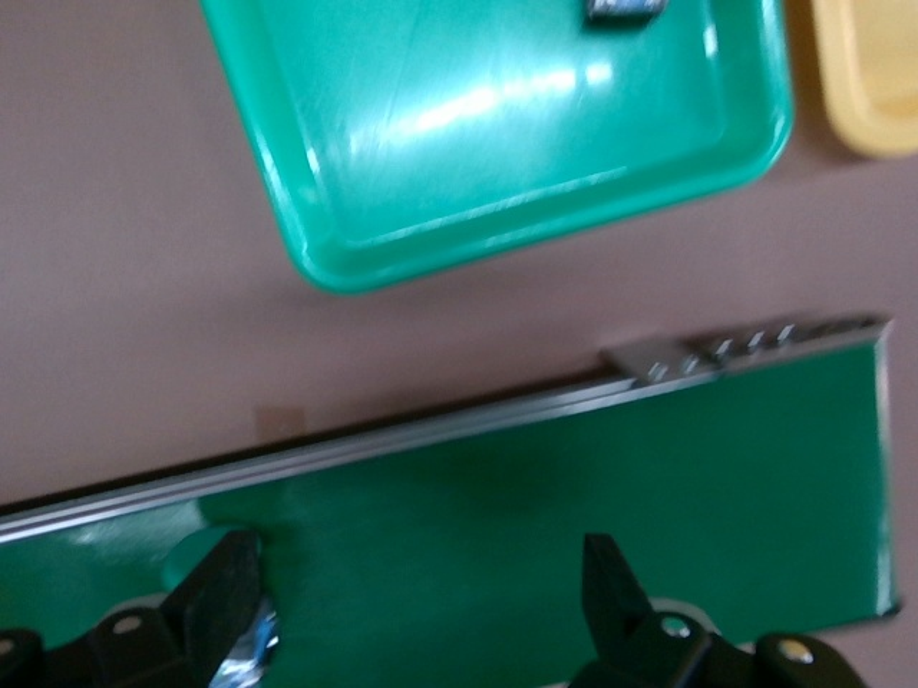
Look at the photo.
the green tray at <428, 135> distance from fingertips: 206 mm
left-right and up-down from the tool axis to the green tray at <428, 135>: left by 6 mm; up by 153 mm
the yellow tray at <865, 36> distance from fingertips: 319 mm
